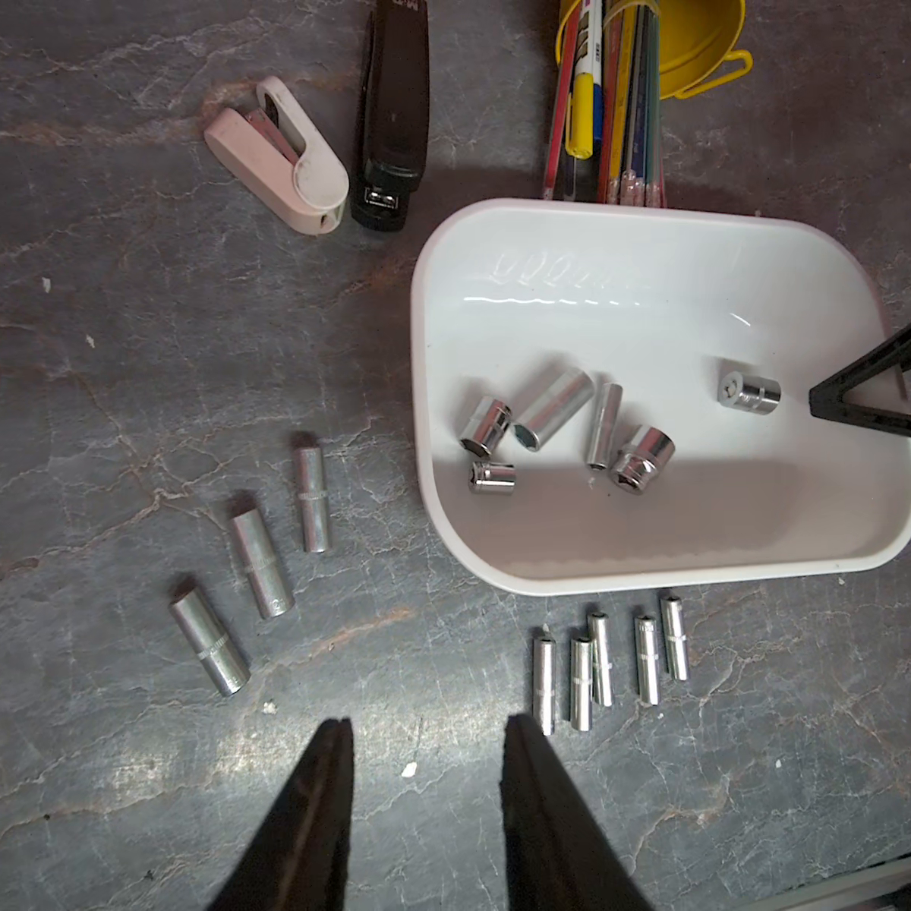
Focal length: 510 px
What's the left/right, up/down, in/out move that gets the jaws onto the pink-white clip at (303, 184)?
Left 58 mm, up 84 mm and forward 206 mm
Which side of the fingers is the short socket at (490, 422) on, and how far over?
Right 34 mm
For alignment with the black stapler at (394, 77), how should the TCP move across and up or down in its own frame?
Left 15 mm and up 127 mm
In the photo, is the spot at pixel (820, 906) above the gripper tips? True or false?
False
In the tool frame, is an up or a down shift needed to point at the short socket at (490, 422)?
Down
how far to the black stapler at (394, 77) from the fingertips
260 mm
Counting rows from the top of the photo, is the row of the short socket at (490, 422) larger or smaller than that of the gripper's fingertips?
Smaller
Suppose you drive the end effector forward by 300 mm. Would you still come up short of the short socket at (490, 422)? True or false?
False
